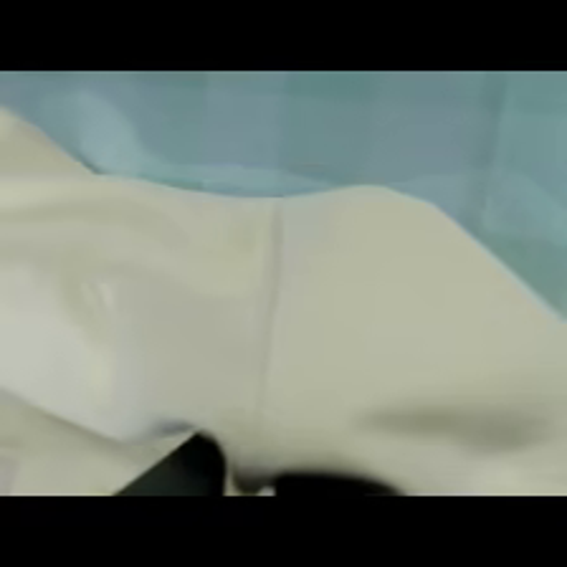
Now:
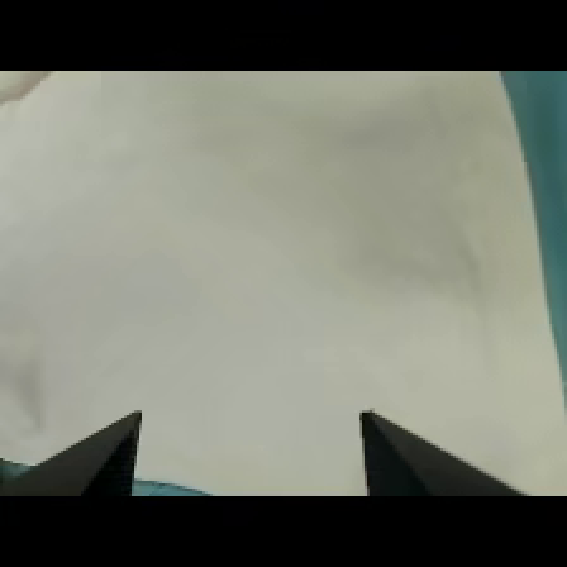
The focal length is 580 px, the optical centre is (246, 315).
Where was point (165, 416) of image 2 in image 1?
out of view
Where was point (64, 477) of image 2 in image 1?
on the gripper
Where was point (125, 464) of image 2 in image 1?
on the gripper
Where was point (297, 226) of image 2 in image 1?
out of view
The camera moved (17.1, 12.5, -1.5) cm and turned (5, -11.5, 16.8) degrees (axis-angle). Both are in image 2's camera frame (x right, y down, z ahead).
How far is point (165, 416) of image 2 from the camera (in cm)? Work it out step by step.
In image 1: out of view, so can't triangulate
Depth by eye ≈ 33.0 cm
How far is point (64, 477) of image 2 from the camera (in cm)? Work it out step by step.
In image 1: it moves with the camera, so can't triangulate
Depth by eye ≈ 14.0 cm
